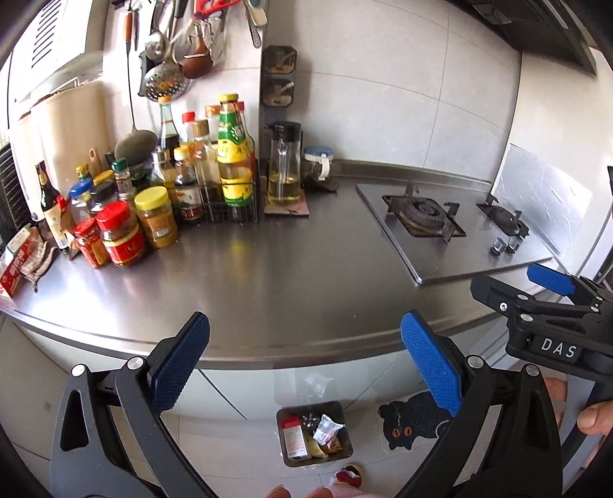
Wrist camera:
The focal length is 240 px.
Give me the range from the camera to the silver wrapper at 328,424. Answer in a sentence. It's 56 centimetres away.
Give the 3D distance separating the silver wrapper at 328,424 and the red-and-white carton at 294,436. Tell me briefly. Close to 11 centimetres.
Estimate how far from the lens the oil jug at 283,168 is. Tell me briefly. 50 centimetres or so.
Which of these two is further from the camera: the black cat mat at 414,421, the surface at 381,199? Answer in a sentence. My answer is the black cat mat at 414,421.
